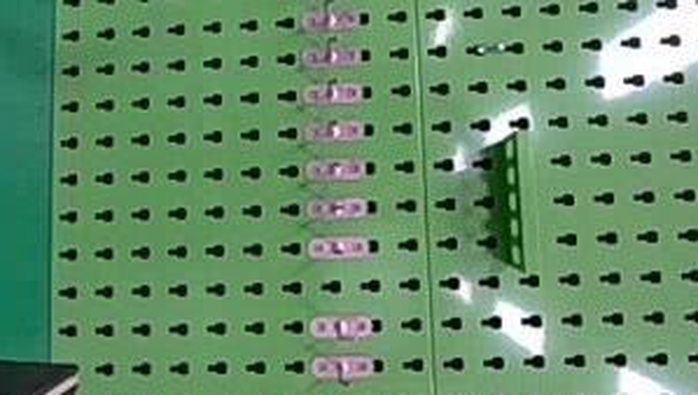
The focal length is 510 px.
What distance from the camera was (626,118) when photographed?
0.66 metres

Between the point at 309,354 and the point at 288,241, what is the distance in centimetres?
14.4

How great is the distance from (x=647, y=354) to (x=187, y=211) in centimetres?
60.3

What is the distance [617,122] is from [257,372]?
566mm

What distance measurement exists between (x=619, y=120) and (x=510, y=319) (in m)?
0.29

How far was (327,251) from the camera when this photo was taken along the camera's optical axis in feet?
2.13

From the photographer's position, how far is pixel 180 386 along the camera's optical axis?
0.65 meters

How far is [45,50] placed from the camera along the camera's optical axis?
64.8 cm

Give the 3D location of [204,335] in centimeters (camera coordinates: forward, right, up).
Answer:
(65.0, -18.7, -17.7)

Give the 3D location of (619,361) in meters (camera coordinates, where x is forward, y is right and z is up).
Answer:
(0.664, 0.344, -0.208)

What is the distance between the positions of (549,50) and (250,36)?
15.65 inches

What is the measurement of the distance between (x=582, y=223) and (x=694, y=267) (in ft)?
0.47

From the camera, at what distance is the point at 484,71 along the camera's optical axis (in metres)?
0.66

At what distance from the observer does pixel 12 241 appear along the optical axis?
1.927 ft

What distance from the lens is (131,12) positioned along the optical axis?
665mm

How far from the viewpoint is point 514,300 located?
0.65m

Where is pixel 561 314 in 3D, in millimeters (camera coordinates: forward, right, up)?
(643, 263, -145)

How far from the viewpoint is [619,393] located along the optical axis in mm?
638
